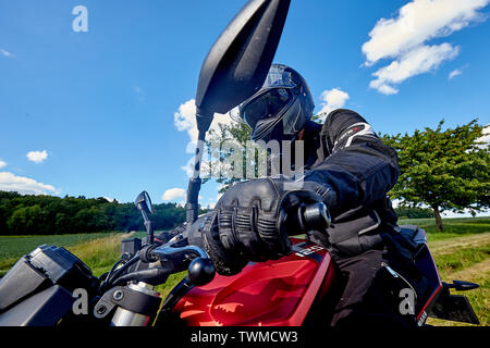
Prompt: Quick check: the black leather glove wider than 20 cm?
Response: no

Prompt: Estimate the hand grip's real width, not how big it looks in the image. In cm, please. Roughly is fine. Number only.
Response: 3

